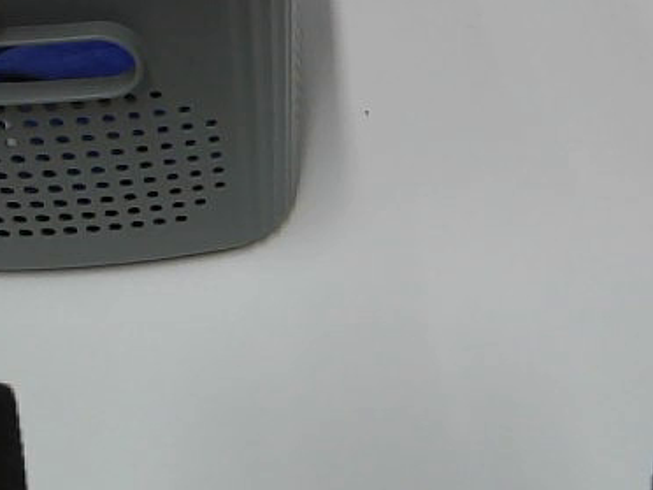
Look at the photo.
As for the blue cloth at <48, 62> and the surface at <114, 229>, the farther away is the surface at <114, 229>.
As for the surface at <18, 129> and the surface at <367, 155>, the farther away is the surface at <367, 155>.
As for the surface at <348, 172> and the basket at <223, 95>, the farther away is the surface at <348, 172>.
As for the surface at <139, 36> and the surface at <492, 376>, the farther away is the surface at <492, 376>.
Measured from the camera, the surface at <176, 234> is 433 mm away.
